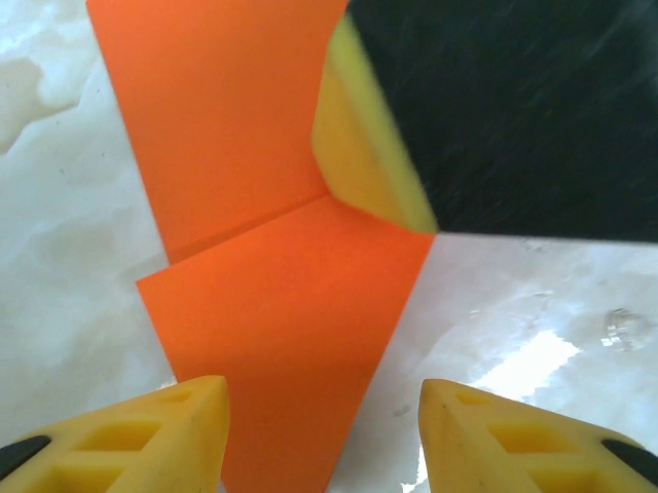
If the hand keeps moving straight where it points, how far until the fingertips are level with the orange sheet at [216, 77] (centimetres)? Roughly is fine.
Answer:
8
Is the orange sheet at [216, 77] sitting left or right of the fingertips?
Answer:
left
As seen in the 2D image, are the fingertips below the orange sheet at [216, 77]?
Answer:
yes
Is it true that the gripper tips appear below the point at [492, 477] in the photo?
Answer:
no
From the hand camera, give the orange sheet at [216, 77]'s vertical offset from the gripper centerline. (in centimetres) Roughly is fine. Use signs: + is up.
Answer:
+6
